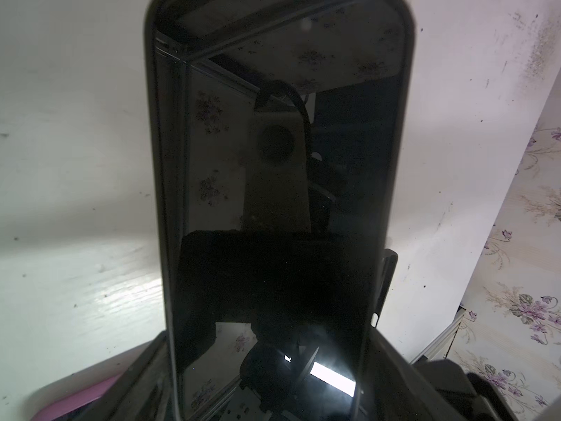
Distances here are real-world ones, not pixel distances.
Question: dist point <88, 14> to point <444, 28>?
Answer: Approx. 0.247 m.

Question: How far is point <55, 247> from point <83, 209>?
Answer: Approx. 0.018 m.

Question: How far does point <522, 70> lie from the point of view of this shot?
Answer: Approx. 0.329 m.

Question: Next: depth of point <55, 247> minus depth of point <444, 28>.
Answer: Approx. -0.106 m.

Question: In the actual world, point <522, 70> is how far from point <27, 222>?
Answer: Approx. 0.516 m.

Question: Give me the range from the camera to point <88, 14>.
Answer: Approx. 0.076 m.

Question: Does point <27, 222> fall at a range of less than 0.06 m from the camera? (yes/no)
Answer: No.

